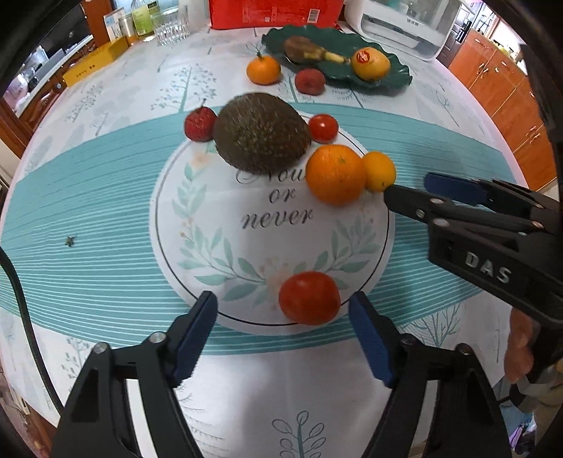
Question: Which object, the green scalloped dish or the big brown scaly fruit @ <260, 131>, has more distance to the camera?
(1) the green scalloped dish
(2) the big brown scaly fruit
Answer: 1

Question: From this photo, how wide is the red tomato?
(1) 3.7 cm
(2) 2.6 cm
(3) 5.4 cm
(4) 7.7 cm
Answer: 1

Question: Camera-to-white plate range?
(1) 14.2 cm
(2) 7.6 cm
Answer: 1

Question: I'd like the distance from the camera to the yellow stickered fruit @ <371, 64>.
(1) 40.3 cm
(2) 19.0 cm
(3) 85.8 cm
Answer: 2

Question: Which one is closer up, the red tomato or the tangerine?
(1) the red tomato
(2) the tangerine
Answer: 1

Question: Which one is more distant from the lens: the dark red bumpy fruit @ <309, 82> or the red lychee-like fruit @ <199, 124>?
(1) the dark red bumpy fruit
(2) the red lychee-like fruit
Answer: 1

Question: In the actual world, the green scalloped dish @ <398, 76> is how far from the red tomato @ <309, 297>?
(1) 64.9 cm
(2) 34.8 cm
(3) 120.8 cm
Answer: 2

